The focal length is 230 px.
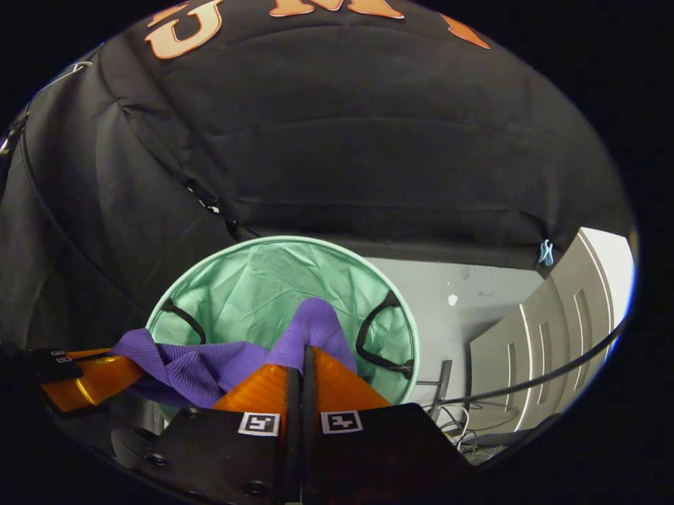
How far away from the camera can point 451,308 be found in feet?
2.810

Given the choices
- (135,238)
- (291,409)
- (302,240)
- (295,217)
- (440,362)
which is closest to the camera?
(291,409)

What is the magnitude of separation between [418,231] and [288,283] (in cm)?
67.7

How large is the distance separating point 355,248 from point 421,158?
0.560 metres

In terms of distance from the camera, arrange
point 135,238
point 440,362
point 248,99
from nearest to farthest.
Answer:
point 248,99
point 135,238
point 440,362

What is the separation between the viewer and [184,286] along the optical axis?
1.023ft

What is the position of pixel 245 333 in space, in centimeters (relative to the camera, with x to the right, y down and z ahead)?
(-18.7, 19.5, 41.5)

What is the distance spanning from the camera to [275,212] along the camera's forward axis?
912mm

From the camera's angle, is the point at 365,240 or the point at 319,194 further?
the point at 365,240

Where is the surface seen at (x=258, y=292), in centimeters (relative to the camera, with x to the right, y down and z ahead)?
(-15.5, 9.1, 41.9)

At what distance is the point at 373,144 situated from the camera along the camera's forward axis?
2.014ft

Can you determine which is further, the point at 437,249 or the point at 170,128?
the point at 437,249

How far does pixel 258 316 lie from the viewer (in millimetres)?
434

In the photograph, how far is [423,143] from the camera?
0.581 meters

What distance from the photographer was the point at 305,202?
849mm

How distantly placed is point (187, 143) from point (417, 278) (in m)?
1.157

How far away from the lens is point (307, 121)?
22.03 inches

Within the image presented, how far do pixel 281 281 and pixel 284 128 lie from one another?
0.526 metres

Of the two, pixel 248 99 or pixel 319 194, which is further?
pixel 319 194

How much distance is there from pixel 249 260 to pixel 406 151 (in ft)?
1.918

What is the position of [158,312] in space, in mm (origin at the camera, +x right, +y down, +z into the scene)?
(-274, 108, 257)

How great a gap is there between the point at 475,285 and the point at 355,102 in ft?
3.125

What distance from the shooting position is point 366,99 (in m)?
0.481
